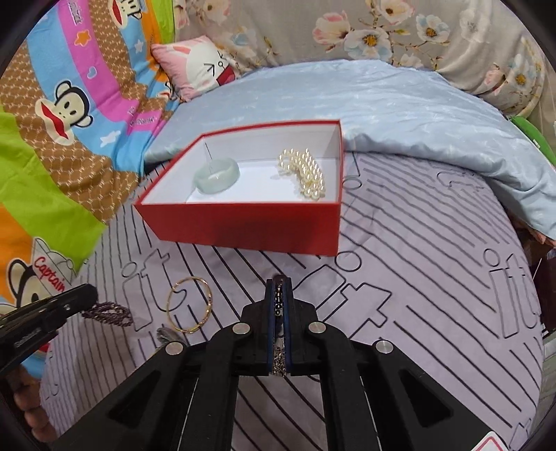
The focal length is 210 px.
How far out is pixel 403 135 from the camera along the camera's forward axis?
0.911ft

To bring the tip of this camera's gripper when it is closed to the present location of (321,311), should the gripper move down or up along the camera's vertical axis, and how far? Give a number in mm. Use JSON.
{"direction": "down", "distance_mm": 28}

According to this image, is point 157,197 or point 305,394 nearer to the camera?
point 305,394

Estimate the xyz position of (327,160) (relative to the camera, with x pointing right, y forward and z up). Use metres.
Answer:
(0.073, 0.308, 0.111)

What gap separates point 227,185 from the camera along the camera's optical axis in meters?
0.301

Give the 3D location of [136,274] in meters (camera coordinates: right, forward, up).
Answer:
(-0.181, 0.226, -0.053)

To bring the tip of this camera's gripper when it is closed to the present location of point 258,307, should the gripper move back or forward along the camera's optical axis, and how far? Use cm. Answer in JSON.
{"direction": "back", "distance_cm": 3.5}

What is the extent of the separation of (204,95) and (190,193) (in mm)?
663

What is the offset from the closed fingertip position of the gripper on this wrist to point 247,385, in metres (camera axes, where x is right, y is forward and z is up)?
(-0.026, 0.008, -0.083)

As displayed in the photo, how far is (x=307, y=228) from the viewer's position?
0.176 meters

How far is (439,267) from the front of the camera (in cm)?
16.5

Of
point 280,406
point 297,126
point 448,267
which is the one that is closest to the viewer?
point 280,406

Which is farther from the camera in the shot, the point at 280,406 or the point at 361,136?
the point at 361,136

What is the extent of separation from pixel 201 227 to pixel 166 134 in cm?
41.7

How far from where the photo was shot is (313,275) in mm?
190

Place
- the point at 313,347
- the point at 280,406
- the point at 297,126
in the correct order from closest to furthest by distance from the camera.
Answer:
the point at 313,347 < the point at 280,406 < the point at 297,126

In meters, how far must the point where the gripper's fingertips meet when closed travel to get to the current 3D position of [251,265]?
0.085

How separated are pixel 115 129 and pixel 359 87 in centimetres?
70.7

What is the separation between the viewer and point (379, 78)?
567 millimetres

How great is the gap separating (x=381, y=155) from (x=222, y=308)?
304 millimetres

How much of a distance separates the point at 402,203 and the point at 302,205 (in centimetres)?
14.7

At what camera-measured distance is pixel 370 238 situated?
0.203 metres

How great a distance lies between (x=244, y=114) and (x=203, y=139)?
148 mm

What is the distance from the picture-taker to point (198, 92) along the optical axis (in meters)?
0.724

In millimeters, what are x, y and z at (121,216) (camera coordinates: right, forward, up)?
(-290, 320, 32)

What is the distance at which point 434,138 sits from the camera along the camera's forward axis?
0.877 ft
